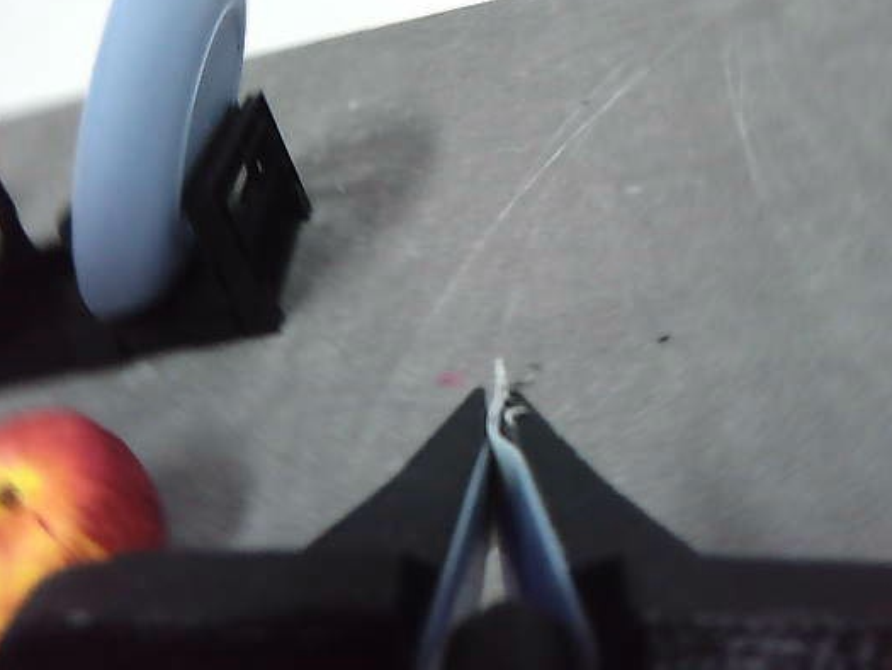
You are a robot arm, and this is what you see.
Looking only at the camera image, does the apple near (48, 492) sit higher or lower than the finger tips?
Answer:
The apple near (48, 492) is lower in the camera image.
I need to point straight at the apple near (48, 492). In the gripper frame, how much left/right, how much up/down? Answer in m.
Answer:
The gripper should go 0.134 m to the left and 0.075 m down.
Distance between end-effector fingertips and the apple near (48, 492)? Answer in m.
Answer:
0.170 m in a straight line.
